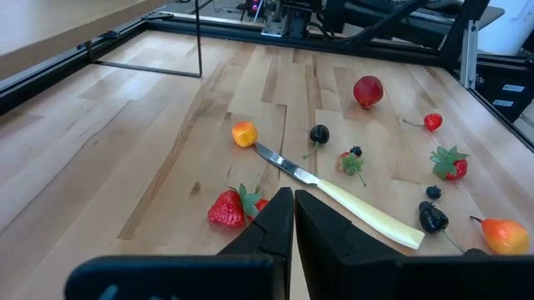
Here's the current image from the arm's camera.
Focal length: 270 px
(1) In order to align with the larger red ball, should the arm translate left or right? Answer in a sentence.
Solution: To grasp the larger red ball, the jaws have to slide right.
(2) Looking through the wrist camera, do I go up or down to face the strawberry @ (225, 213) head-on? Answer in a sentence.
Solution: To line up on the strawberry @ (225, 213), the camera view shows the gripper should go down.
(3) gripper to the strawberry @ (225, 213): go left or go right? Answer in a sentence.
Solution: Aligning the TCP with the strawberry @ (225, 213) requires a shift to the left.
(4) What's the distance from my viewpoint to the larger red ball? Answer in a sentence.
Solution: The camera is separated from the larger red ball by 42.8 centimeters.
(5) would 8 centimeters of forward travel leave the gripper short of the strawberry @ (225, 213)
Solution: Yes.
